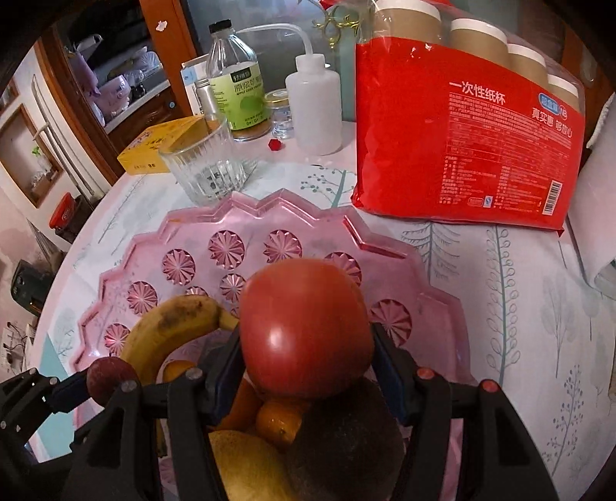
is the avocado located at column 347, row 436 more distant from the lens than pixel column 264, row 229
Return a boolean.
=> False
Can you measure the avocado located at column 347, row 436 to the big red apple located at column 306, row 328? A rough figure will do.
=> Measured point to point, the avocado located at column 347, row 436 and the big red apple located at column 306, row 328 are 0.05 m apart.
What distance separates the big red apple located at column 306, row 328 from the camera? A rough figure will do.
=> From the lens, the big red apple located at column 306, row 328 is about 0.08 m away.
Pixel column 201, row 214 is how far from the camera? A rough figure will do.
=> The distance from the camera to pixel column 201, row 214 is 0.16 m.
